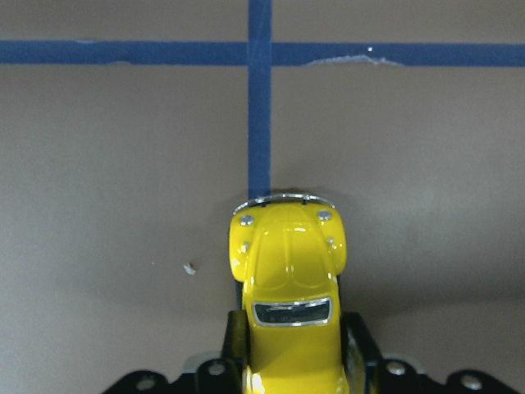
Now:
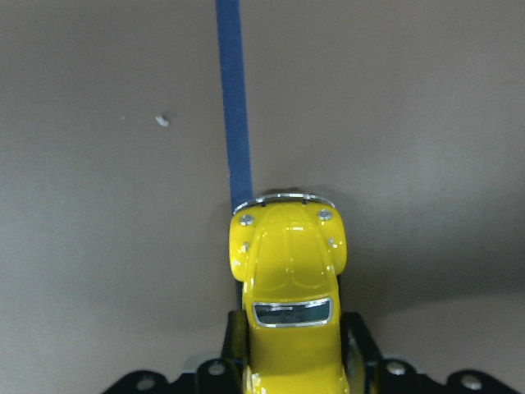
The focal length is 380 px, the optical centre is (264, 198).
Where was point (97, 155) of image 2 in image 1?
[125, 293]
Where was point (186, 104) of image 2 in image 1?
[213, 253]
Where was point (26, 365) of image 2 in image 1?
out of view
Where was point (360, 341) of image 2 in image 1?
on the gripper
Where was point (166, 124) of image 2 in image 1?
[193, 271]
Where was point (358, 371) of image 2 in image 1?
on the gripper
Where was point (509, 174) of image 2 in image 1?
[510, 333]
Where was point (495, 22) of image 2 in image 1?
[506, 197]
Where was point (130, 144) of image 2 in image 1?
[157, 286]
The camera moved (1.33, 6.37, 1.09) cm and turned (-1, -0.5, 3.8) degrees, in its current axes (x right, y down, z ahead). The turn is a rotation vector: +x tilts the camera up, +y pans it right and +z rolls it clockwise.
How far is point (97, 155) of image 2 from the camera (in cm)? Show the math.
Match in image 1: (125, 293)
Lens distortion: small
Without the rotation = (125, 293) rotated by (1, 0.5, -3.8) degrees = (136, 295)
Shift in y = 295 - 155 = 140 px
Pixels from centre = 295 - 198 = 97 px
Depth = (focal length · move down - pixels from centre · move ahead) / shift = (380 · 6.37 - 97 · 1.09) / 140 = (2420.6 - 105.73) / 140 = 2314.87 / 140 = 16.5 cm
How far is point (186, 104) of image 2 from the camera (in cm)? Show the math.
Match in image 1: (213, 253)
Lens distortion: small
Without the rotation = (213, 253) rotated by (1, 0.5, -3.8) degrees = (220, 249)
Shift in y = 249 - 104 = 145 px
Pixels from centre = 249 - 198 = 51 px
Depth = (focal length · move down - pixels from centre · move ahead) / shift = (380 · 6.37 - 51 · 1.09) / 145 = (2420.6 - 55.59) / 145 = 2365.01 / 145 = 16.3 cm
